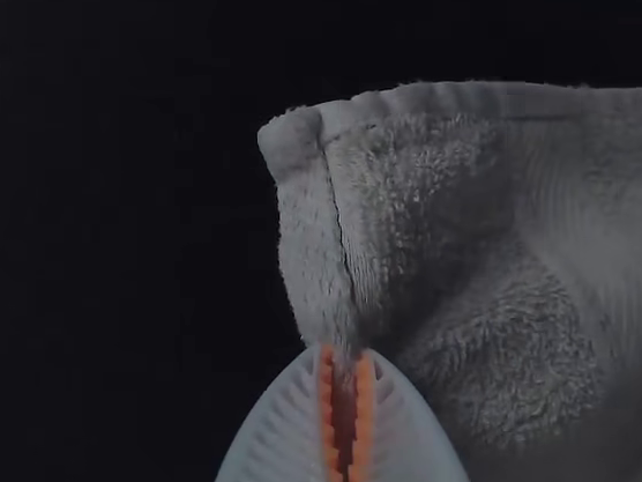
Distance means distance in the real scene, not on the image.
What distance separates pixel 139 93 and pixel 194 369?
0.104 meters

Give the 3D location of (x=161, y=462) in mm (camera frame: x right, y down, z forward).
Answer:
(-50, 67, 179)

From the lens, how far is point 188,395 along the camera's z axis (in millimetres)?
187

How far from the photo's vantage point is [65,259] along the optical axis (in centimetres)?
19.8

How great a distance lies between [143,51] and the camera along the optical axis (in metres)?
0.231

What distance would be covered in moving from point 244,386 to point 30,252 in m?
0.087

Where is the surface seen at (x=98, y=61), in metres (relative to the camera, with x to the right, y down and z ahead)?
(-0.089, -0.071, 0.228)

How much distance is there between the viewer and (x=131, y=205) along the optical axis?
207 millimetres

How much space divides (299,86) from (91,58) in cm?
8.6

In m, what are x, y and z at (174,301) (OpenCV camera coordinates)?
(-0.046, 0.019, 0.196)

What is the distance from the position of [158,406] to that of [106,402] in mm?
17

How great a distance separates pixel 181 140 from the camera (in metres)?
0.217

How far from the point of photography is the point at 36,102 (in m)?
0.219

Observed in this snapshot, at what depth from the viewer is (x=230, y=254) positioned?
203 mm

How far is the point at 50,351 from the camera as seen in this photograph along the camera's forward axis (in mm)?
187

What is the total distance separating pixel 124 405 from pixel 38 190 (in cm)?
8.3

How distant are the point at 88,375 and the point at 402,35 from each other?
167mm

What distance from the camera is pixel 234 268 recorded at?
20.1 centimetres
